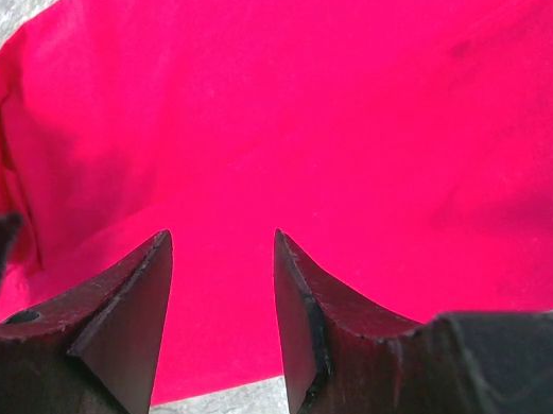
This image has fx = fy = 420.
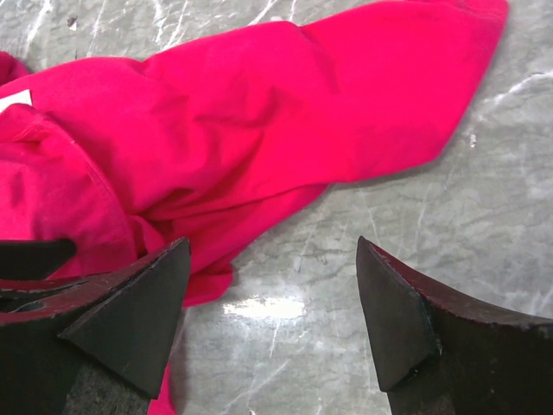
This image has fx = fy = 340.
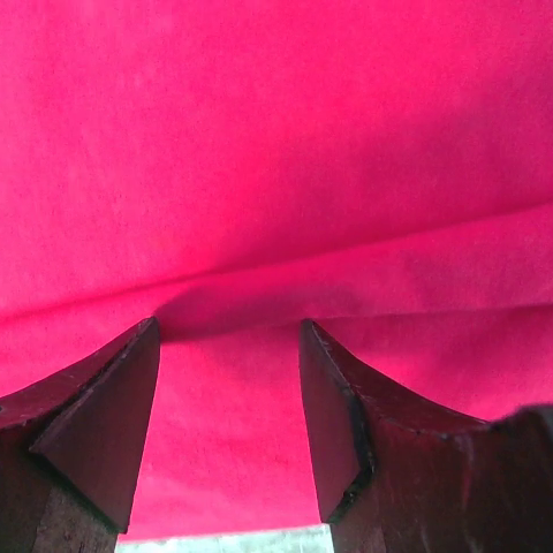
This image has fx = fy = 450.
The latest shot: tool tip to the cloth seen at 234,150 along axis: 34 mm
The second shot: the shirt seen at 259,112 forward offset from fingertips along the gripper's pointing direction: 123 mm
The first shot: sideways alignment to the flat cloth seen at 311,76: 48 mm right
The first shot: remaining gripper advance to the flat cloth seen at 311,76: 125 mm
